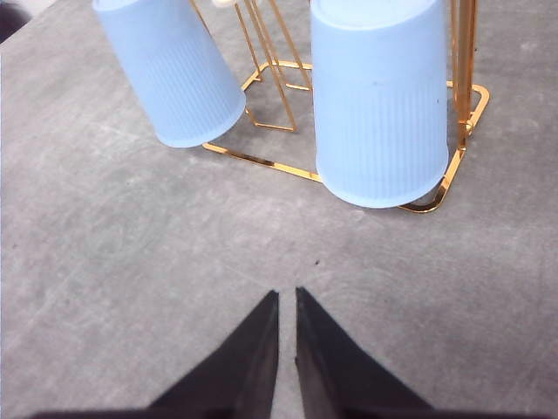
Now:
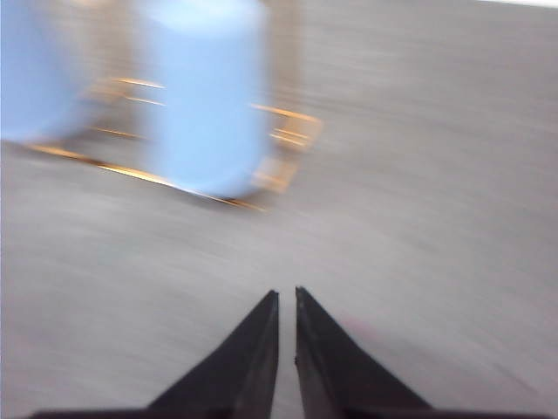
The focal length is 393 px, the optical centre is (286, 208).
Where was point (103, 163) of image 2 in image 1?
[271, 161]
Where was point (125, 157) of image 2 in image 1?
[292, 154]
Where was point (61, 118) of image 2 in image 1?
[233, 121]
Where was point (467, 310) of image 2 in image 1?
out of view
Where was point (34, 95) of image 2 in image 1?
[209, 103]
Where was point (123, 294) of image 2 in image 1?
hidden
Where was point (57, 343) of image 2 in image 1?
hidden
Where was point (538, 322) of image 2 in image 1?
out of view
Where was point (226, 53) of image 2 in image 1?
[431, 54]
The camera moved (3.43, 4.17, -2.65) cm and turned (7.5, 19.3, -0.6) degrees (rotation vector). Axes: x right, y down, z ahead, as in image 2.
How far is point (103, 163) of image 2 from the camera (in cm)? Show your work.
In image 1: (271, 161)
Lens distortion: small
Corrected for the turn = (271, 161) rotated by (-7.5, -19.3, 0.6) degrees = (132, 211)
Shift in y = 211 − 163 = 48 px
Pixels from centre = 211 − 208 = 3 px
Depth = (focal length × move down − pixels from centre × move ahead) ÷ shift = (393 × 4.17 − 3 × (-2.65)) ÷ 48 = (1638.81 − (-7.95)) ÷ 48 = 1646.76 ÷ 48 = 34.3 cm
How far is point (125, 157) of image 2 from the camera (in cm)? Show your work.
In image 1: (292, 154)
Lens distortion: small
Corrected for the turn = (292, 154) rotated by (-7.5, -19.3, 0.6) degrees = (156, 204)
Shift in y = 204 − 157 = 47 px
Pixels from centre = 204 − 208 = -4 px
Depth = (focal length × move down − pixels from centre × move ahead) ÷ shift = (393 × 4.17 − (-4) × (-2.65)) ÷ 47 = (1638.81 − 10.6) ÷ 47 = 1628.21 ÷ 47 = 34.6 cm
